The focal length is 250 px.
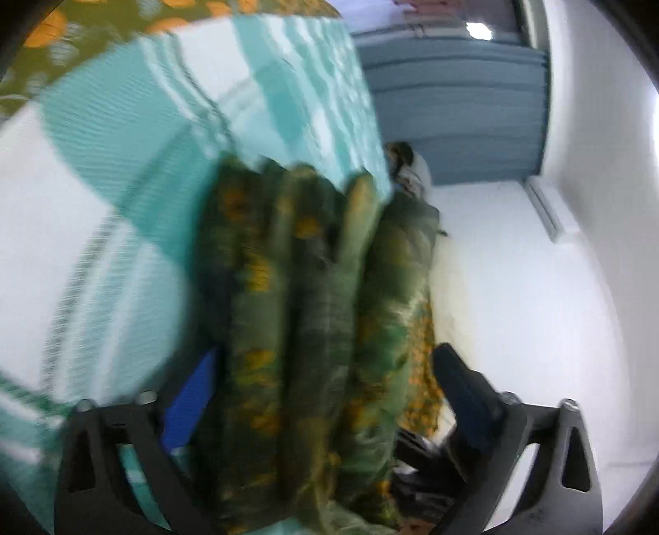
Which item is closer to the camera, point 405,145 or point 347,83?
point 347,83

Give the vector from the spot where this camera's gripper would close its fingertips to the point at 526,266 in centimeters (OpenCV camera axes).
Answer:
(176.5, -9.1, 161.2)

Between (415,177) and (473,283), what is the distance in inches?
48.12

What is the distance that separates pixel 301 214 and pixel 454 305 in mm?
1805

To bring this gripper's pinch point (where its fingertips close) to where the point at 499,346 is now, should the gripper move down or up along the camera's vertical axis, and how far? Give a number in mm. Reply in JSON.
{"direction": "down", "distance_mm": 500}

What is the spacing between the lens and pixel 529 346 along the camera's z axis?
1377mm

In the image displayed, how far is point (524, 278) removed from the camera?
1694 millimetres

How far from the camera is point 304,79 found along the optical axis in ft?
0.883

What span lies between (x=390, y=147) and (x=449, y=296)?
153.6 cm

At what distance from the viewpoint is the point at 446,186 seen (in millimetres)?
2701

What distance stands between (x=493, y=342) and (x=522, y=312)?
1.210 feet

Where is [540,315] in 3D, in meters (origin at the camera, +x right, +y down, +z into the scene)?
(1.687, 0.331, 1.463)

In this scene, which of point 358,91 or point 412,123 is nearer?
point 358,91

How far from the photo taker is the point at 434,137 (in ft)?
7.090

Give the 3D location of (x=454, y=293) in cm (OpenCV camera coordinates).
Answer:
(93.5, 14.8, 171.5)

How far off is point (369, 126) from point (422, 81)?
131.6 cm

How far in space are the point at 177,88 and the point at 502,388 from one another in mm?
1986

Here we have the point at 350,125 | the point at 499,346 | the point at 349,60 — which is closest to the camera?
the point at 350,125

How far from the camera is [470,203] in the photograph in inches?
94.02

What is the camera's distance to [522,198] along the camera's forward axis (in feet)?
7.055

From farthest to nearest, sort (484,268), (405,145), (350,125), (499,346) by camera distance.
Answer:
(405,145)
(484,268)
(499,346)
(350,125)

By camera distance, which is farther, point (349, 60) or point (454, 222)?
point (454, 222)

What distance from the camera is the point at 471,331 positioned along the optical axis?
1650 mm

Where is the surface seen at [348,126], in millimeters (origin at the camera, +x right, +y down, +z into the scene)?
(48, -344, 522)

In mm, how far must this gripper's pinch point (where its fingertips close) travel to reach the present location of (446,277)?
1877

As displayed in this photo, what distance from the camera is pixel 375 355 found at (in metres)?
0.127
